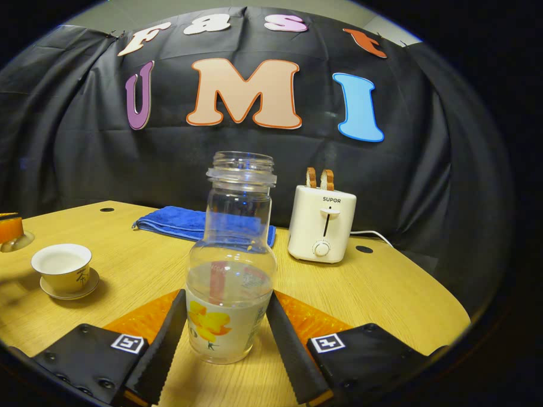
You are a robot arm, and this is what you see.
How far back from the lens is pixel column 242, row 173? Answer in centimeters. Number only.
9.3
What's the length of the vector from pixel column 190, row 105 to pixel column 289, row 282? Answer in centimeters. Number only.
60.8
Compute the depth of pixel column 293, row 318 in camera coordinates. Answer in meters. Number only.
0.096
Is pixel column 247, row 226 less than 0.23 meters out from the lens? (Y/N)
Y
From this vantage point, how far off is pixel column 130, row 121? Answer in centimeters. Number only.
49.0
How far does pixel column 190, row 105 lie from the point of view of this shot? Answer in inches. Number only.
19.2
